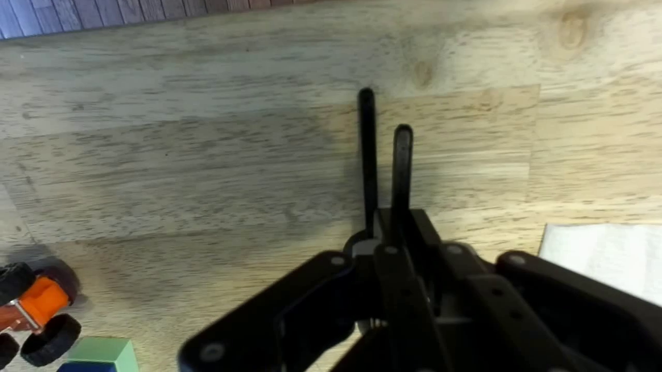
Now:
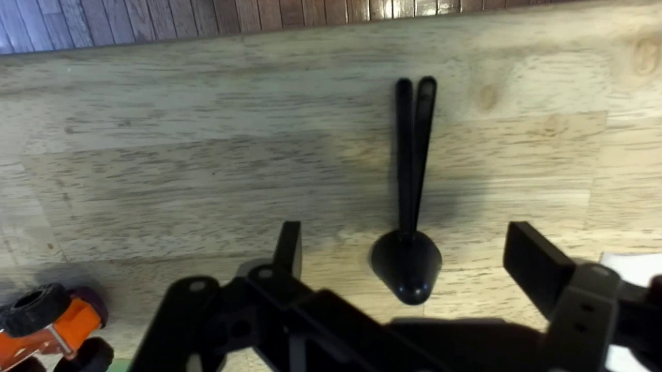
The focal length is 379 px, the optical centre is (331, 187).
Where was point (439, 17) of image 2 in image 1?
out of view
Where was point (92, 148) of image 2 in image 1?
[50, 132]
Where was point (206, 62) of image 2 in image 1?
[150, 46]
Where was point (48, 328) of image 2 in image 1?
[15, 305]
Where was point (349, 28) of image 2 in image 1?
[286, 9]
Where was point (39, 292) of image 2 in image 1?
[4, 270]
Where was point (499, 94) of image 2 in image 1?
[433, 70]
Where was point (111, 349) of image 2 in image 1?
[79, 325]
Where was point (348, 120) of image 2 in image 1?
[291, 99]
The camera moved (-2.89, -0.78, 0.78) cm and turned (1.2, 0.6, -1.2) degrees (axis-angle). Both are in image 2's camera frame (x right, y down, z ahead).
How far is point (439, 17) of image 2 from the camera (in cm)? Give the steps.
Same point in image 1: out of view, so can't triangulate
Depth ≈ 16.3 cm
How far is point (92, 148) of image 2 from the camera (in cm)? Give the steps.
Same point in image 1: (50, 132)
Lens distortion: small
Corrected for the turn = (50, 132) rotated by (-1.2, -0.6, 1.2) degrees = (46, 134)
Disparity in x = 46 − 92 = -46 px
Pixels from centre = 46 − 331 = -285 px
Depth = (focal length × move right − pixels from centre × move ahead) / disparity = (379 × (-2.89) − (-285) × 0.78) / (-46) = (-1095.31 − (-222.3)) / (-46) = -873.01 / (-46) = 19.0 cm
